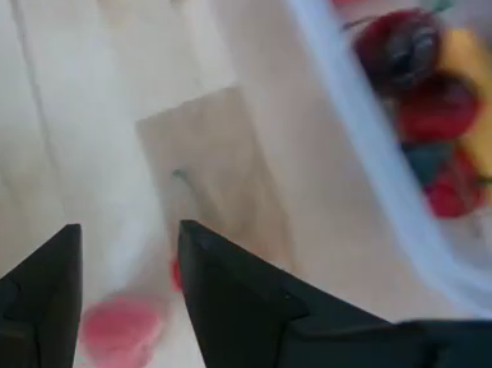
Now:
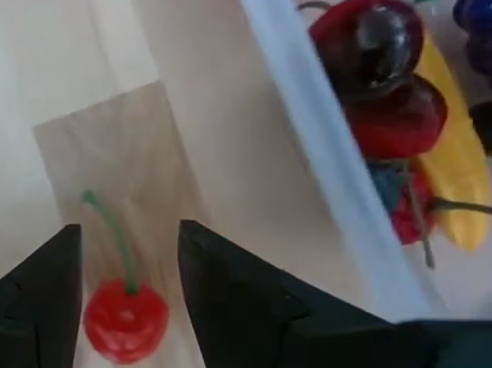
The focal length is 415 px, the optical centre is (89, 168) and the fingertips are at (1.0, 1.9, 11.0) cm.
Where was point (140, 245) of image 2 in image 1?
[220, 216]
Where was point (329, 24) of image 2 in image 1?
[368, 37]
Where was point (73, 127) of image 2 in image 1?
[167, 122]
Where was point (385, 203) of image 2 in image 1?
[421, 180]
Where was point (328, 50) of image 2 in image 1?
[364, 54]
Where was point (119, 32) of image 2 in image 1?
[205, 47]
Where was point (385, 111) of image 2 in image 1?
[420, 100]
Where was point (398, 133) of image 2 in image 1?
[433, 117]
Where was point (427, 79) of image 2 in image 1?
[459, 71]
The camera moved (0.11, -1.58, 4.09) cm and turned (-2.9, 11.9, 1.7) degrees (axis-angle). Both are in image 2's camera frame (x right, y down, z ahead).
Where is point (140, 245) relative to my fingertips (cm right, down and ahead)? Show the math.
Same point in image 1: (220, 216)
Lens distortion: small
Corrected for the turn = (220, 216) rotated by (2.9, -11.9, -1.7) degrees = (130, 191)
Disparity in y = 191 − 245 = -54 px
Pixels from centre = 191 − 168 = 23 px
Depth = (focal length × move down − pixels from centre × move ahead) ÷ disparity = (415 × (-1.58) − 23 × 4.09) ÷ (-54) = (-655.7 − 94.07) ÷ (-54) = -749.77 ÷ (-54) = 13.9 cm
Right of the camera = (x − centre x) × depth ÷ focal length = (140 − 89) × 13.9 ÷ 415 = 1.7 cm
Down from the camera = (y − centre y) × depth ÷ focal length = (245 − 168) × 13.9 ÷ 415 = 2.6 cm
Offset = (right, down, depth) − fingertips = (1.7, 2.6, 13.9) − (1.0, 1.9, 11.0) = (0.7, 0.7, 2.9) cm
If I closed now, would that point be between the fingertips? no
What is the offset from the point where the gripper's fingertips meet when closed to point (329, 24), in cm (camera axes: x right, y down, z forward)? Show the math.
Same point in image 1: (368, 37)
Lens distortion: small
Corrected for the turn = (368, 37) rotated by (2.9, -11.9, -1.7) degrees = (256, 22)
Disparity in x = 256 − 329 = -73 px
Pixels from centre = 256 − 89 = 167 px
Depth = (focal length × move right − pixels from centre × move ahead) ÷ disparity = (415 × 0.11 − 167 × 4.09) ÷ (-73) = (45.65 − 683.03) ÷ (-73) = -637.38 ÷ (-73) = 8.7 cm
Right of the camera = (x − centre x) × depth ÷ focal length = (329 − 89) × 8.7 ÷ 415 = 5.0 cm
Down from the camera = (y − centre y) × depth ÷ focal length = (24 − 168) × 8.7 ÷ 415 = -3.0 cm
Offset = (right, down, depth) − fingertips = (5.0, -3.0, 8.7) − (1.0, 1.9, 11.0) = (4.0, -4.9, -2.3) cm
If I closed now, would that point be between the fingertips? no
